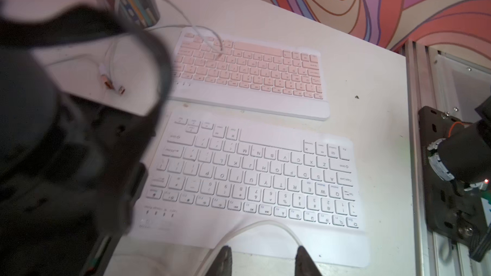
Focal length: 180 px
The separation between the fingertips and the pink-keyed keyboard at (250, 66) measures 27.3 cm.
